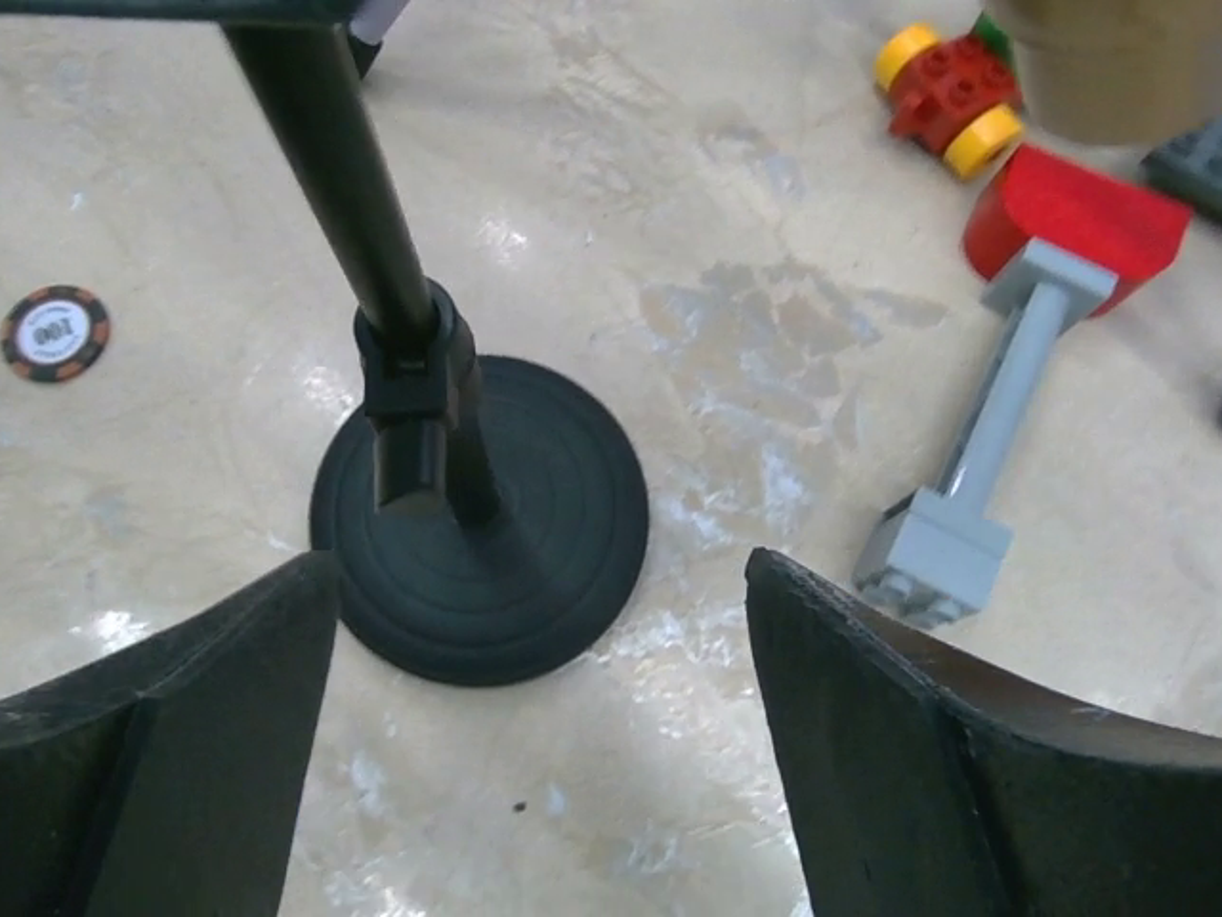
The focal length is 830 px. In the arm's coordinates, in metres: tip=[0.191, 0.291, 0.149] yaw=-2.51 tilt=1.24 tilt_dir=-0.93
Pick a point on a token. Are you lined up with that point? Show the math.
Token: at (58, 325)
Spot straight below the gripper: (550, 719)
Offset right in the picture ≈ -0.186 m
Offset up in the picture ≈ 0.140 m
Picture right, in the arm's axes = (cos(yaw), sin(yaw)) = (cos(-2.51), sin(-2.51)) = (-0.807, -0.590)
Picture up, in the arm's axes = (-sin(yaw), cos(yaw)) = (0.590, -0.807)
Move = offset right × picture right + offset up × picture up = -0.186 × (-0.807, -0.590) + 0.140 × (0.590, -0.807) = (0.233, -0.003) m
Target = tip + move = (0.191, 0.291) + (0.233, -0.003) = (0.424, 0.288) m
Length of the move = √(0.233² + (-0.003)²) = 0.233 m
Lined up (within 0.02 m)? 0.233 ≥ 0.02, so no
